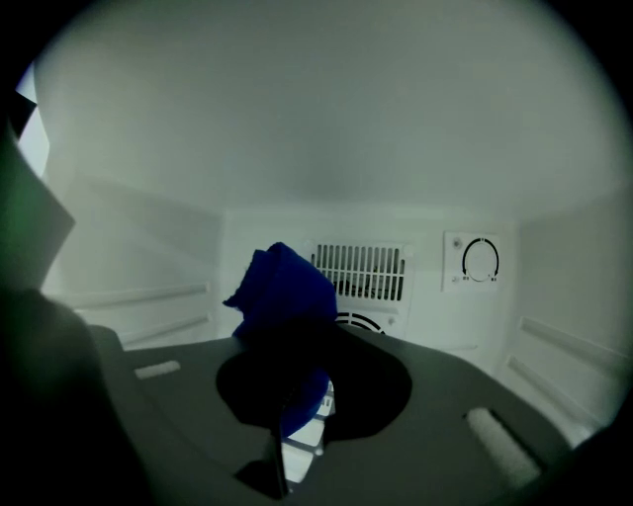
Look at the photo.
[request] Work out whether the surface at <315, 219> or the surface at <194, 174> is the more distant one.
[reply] That's the surface at <315, 219>.
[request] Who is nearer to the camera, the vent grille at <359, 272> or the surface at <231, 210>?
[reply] The vent grille at <359, 272> is closest.
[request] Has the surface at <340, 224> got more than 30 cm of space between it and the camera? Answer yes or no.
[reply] no
